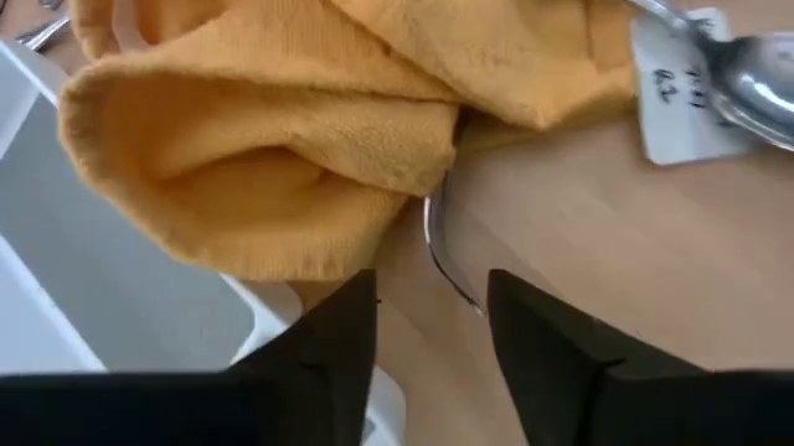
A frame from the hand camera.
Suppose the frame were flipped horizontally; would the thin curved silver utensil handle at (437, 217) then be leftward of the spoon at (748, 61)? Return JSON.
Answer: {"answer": "no"}
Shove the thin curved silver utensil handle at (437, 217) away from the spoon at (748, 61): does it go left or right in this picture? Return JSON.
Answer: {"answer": "left"}
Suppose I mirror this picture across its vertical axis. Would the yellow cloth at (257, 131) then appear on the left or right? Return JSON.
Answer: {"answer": "right"}
